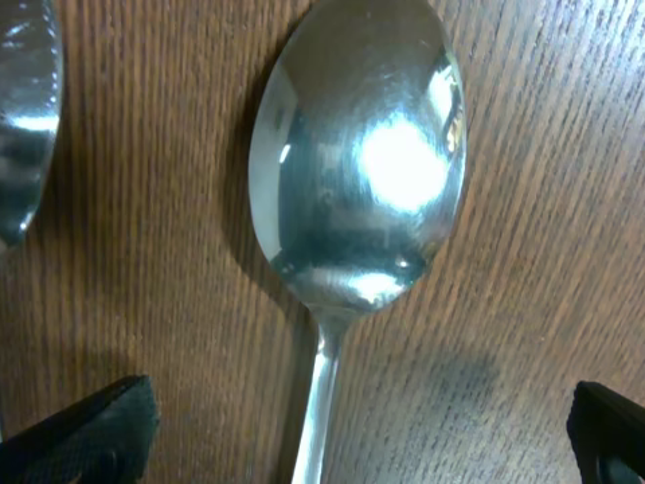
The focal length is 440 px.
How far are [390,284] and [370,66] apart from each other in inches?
1.69

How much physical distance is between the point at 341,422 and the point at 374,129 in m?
0.08

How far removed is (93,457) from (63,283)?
45 millimetres

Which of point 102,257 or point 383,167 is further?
point 102,257

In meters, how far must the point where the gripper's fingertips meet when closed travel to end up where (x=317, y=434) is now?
0.03

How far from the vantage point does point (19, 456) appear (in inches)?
2.55

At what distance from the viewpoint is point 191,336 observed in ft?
0.36

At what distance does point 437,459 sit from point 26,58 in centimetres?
13.6

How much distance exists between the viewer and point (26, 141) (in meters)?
0.09

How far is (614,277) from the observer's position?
0.334 feet

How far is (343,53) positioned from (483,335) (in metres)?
0.07

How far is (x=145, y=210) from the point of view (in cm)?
10.0

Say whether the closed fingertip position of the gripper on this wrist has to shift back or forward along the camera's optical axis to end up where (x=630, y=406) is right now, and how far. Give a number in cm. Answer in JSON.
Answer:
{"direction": "back", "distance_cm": 2.1}

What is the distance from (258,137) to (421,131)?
0.03 metres

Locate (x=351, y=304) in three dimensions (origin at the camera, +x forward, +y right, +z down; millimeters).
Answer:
(93, 6, 13)

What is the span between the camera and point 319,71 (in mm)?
80

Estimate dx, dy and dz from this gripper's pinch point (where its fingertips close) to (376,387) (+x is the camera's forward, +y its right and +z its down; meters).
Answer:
(0.021, 0.007, 0.004)

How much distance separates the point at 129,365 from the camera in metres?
0.12

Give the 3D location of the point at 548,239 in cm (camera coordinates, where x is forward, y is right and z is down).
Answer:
(9.9, 5.4, 0.0)

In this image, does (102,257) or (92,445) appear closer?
(92,445)

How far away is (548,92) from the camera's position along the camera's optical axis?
87 mm

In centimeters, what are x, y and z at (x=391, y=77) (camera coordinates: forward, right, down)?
(8.0, 1.3, -3.1)

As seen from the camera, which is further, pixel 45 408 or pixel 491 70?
pixel 45 408

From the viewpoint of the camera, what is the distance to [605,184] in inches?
3.69

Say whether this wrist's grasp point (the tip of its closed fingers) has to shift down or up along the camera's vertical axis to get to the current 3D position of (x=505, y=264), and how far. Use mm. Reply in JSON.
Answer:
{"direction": "up", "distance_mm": 29}
